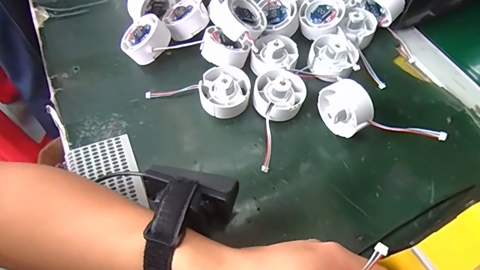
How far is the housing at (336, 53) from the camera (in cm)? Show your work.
Opposite edges: (308, 55), (359, 55)
Real span ≈ 6.0 cm
Apparent span = 359 - 308 = 51 px
Focal length ≈ 310 px
Distance = focal length * real span / apparent span = 310 * 6.0 / 51 = 36.5 cm
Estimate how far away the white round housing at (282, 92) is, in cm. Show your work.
Opposite edges: (253, 94), (306, 94)
Real span ≈ 5.9 cm
Apparent span = 306 - 253 = 53 px
Distance = focal length * real span / apparent span = 310 * 5.9 / 53 = 34.5 cm
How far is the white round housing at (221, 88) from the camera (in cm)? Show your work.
Opposite edges: (224, 65), (224, 118)
Real span ≈ 5.8 cm
Apparent span = 118 - 65 = 53 px
Distance = focal length * real span / apparent span = 310 * 5.8 / 53 = 33.9 cm
